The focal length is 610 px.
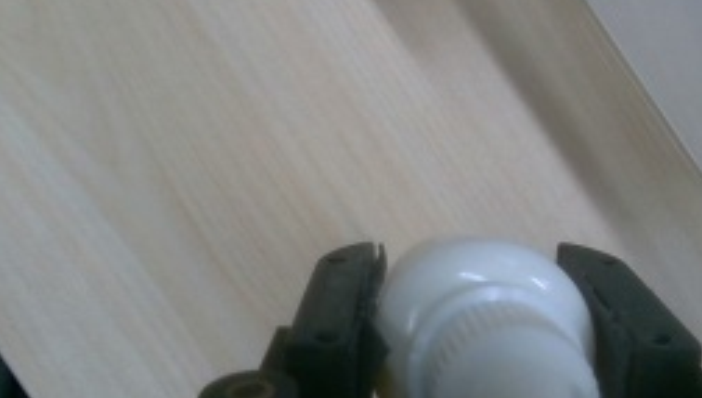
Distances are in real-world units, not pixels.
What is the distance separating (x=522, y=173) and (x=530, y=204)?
0.010 meters

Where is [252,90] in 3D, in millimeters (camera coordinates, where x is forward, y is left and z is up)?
(199, 30, 34)

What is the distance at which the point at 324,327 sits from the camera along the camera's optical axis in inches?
3.07

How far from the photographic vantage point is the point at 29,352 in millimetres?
195

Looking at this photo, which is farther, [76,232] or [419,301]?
[76,232]

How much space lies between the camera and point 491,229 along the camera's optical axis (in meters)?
0.192

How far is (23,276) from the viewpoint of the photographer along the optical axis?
0.648 feet

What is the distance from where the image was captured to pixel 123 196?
0.198 metres

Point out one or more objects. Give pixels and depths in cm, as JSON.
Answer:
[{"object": "small white bulb", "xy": [488, 357], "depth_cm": 6.8}]

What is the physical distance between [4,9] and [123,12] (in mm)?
37

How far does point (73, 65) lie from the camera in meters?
0.202

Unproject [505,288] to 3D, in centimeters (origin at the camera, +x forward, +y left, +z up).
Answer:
(8.0, -2.1, -1.2)

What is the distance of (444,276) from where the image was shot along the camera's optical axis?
84 millimetres

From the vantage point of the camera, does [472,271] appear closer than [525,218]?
Yes

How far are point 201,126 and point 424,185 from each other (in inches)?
2.86

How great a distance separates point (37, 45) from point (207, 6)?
0.054m

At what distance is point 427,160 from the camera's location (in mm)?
195
